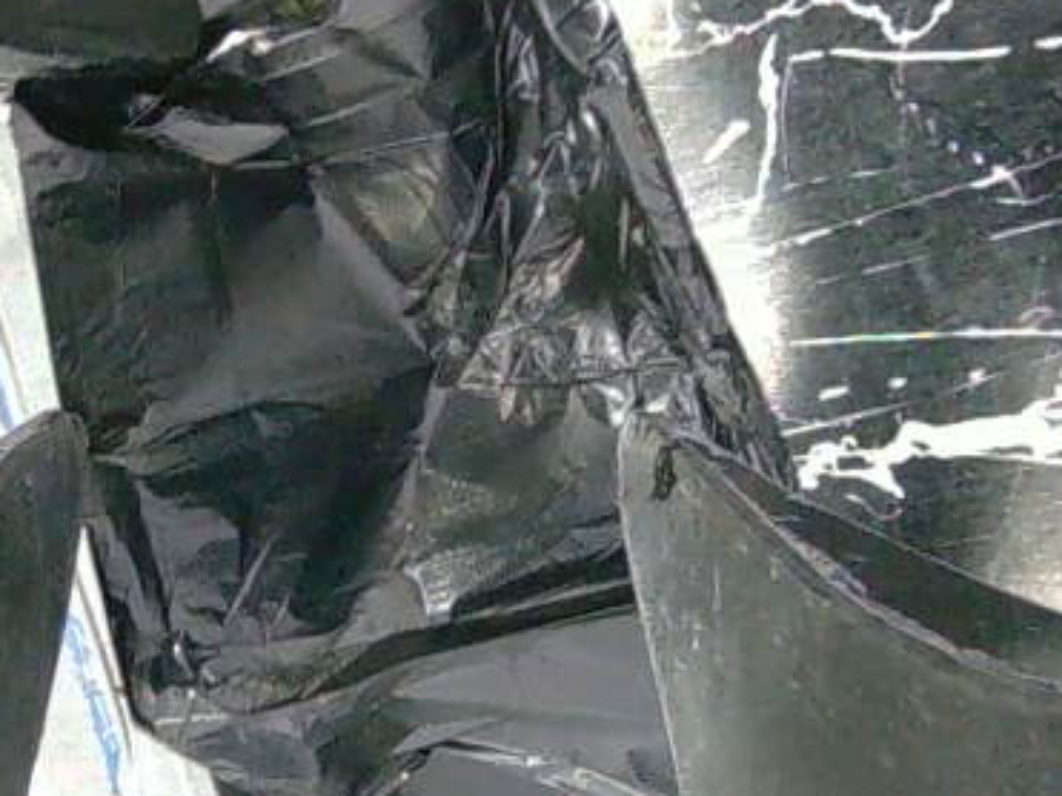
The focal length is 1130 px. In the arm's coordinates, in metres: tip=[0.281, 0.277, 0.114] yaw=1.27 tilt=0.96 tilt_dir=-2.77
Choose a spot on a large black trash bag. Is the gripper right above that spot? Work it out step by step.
Large black trash bag: at (373, 270)
Where the gripper would land: (706, 321)
Offset right in the picture: about -0.020 m
Offset up in the picture: about 0.019 m
Picture right, in the arm's axes = (cos(yaw), sin(yaw)) = (cos(1.27), sin(1.27)) = (0.296, 0.955)
Picture up, in the arm's axes = (-sin(yaw), cos(yaw)) = (-0.955, 0.296)
Move = offset right * picture right + offset up * picture up = -0.020 * (0.296, 0.955) + 0.019 * (-0.955, 0.296) = (-0.024, -0.013) m
Goal = tip + move = (0.281, 0.277) + (-0.024, -0.013) = (0.257, 0.264) m
Distance to move = sqrt((-0.024)^2 + (-0.013)^2) = 0.027 m
Lined up (within 0.02 m)? 0.027 >= 0.02, so no
